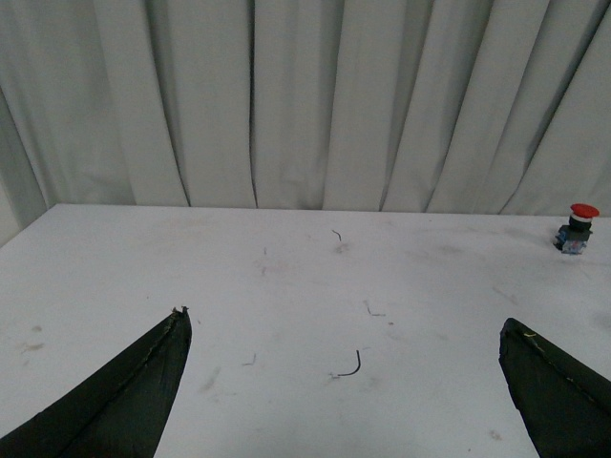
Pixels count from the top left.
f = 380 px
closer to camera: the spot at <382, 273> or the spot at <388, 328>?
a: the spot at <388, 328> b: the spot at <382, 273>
a
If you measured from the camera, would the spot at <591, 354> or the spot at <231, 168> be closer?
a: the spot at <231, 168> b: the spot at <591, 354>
b
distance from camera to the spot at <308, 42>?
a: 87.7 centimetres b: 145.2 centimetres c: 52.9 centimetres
c
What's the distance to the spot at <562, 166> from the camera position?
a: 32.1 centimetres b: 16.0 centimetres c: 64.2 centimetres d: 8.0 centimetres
c
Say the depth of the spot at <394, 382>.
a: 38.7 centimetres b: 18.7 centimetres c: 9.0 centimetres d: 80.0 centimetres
a
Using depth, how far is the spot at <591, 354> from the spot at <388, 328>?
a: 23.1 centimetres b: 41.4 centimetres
a
